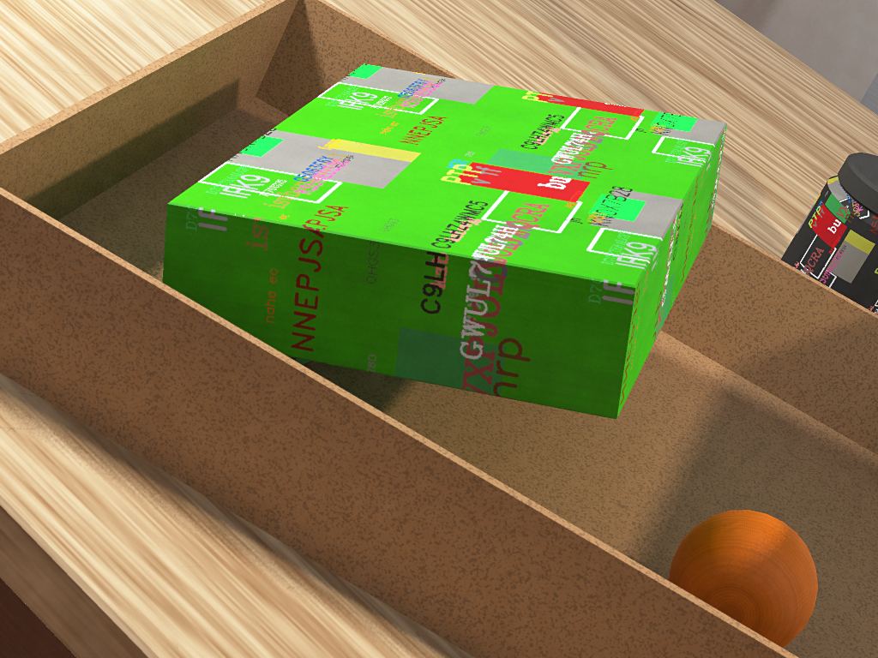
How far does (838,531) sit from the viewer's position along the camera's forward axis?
3.719 ft

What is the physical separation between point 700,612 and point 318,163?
27.7cm

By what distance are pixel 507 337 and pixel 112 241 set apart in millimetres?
256

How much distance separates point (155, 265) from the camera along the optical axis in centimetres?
105.3

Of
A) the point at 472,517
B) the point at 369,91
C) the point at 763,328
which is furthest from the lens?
the point at 763,328

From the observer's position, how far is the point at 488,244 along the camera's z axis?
2.943 feet

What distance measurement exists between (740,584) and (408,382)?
21.0 centimetres

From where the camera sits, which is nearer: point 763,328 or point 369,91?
point 369,91

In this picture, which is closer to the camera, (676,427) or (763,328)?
(676,427)

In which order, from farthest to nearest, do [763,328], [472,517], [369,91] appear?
[763,328], [369,91], [472,517]

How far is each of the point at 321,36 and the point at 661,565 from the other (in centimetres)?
40.3

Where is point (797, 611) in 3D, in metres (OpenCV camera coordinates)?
(0.158, 0.124, 0.948)

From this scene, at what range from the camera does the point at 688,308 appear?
1241mm

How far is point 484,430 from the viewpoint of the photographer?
1.058m

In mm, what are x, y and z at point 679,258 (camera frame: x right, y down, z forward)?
(114, -33, 1018)

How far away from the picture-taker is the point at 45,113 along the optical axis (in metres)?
1.146

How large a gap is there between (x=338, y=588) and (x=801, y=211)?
73.4 centimetres

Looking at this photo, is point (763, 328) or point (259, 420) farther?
point (763, 328)

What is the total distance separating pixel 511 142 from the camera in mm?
1053

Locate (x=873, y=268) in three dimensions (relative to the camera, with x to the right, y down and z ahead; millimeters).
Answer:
(254, -35, 1260)

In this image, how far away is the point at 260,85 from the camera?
4.181ft

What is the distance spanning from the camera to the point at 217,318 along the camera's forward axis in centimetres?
88.3

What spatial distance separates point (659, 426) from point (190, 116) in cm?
30.3
